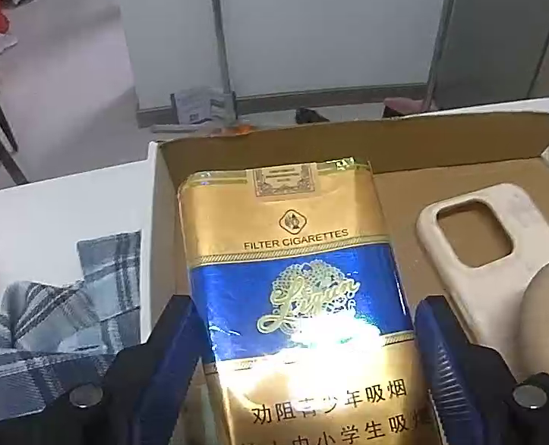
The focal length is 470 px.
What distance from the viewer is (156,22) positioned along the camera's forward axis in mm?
1147

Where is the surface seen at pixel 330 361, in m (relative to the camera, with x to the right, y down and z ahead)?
(0.013, 0.033, 0.107)

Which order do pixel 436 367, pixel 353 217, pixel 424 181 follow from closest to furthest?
pixel 436 367 → pixel 353 217 → pixel 424 181

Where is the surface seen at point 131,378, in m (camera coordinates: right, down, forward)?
(-0.028, 0.030, 0.083)

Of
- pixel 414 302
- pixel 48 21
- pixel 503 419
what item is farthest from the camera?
pixel 48 21

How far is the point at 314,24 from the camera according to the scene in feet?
3.979

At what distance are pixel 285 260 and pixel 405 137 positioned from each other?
142mm

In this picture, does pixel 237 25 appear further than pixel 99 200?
Yes

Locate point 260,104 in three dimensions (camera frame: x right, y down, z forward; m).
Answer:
(-0.044, -0.357, 1.393)

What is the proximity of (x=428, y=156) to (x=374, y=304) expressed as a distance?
154mm

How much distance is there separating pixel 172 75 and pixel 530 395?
1.350m

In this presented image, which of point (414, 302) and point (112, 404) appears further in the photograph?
point (414, 302)

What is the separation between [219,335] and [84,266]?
0.138m

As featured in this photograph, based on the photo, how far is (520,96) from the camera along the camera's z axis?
0.961 metres

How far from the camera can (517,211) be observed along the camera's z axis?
0.224 metres

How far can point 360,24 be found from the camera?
1226 mm

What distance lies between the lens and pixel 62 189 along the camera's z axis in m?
0.266

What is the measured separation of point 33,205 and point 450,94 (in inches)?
53.31

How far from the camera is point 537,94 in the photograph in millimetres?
907

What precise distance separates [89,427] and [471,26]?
1.331 metres

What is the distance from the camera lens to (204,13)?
3.722ft

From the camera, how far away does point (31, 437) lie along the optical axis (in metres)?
0.069

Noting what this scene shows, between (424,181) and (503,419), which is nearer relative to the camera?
(503,419)
